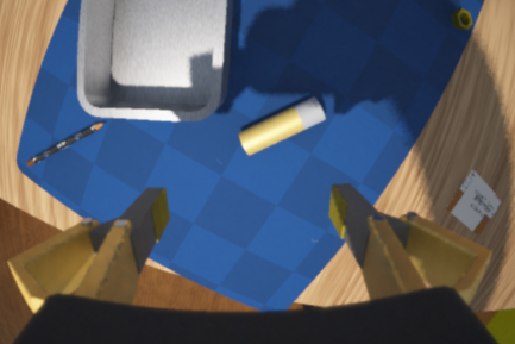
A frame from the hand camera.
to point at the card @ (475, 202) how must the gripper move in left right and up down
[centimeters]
26.6 centimeters to the right, 7.0 centimeters down.
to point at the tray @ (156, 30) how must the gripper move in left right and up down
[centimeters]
7.9 centimeters to the left, 10.0 centimeters up.
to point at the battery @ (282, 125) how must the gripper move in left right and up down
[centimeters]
2.7 centimeters to the right, 2.0 centimeters up.
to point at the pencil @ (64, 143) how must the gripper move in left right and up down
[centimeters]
18.4 centimeters to the left, 0.1 centimeters up.
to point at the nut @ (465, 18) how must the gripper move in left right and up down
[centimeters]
21.6 centimeters to the right, 13.0 centimeters up.
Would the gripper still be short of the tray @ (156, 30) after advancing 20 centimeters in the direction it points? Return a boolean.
False
